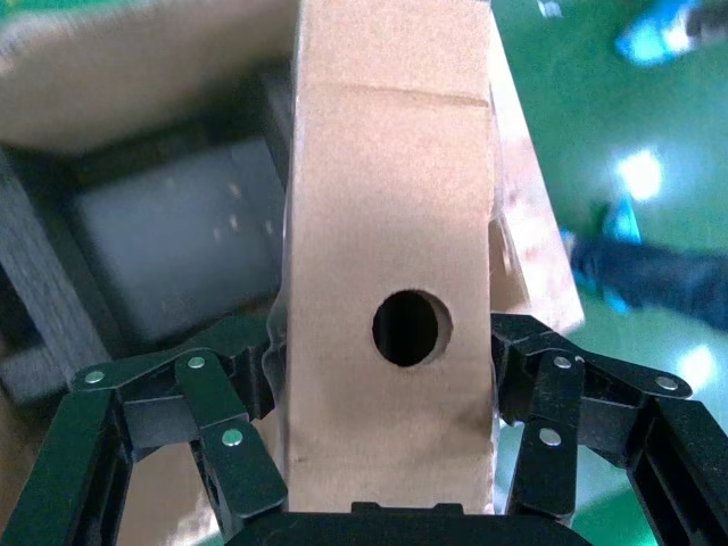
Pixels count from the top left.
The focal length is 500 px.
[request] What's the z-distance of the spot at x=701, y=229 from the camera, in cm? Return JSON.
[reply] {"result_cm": 108.2}
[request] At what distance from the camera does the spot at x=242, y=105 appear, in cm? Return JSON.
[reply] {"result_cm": 52.5}
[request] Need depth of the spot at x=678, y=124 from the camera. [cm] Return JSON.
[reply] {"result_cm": 103.3}
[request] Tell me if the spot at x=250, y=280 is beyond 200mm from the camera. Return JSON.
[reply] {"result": true}
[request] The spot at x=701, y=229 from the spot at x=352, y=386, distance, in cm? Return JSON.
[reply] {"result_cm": 121.5}
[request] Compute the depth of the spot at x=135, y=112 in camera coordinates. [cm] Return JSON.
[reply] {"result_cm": 43.6}
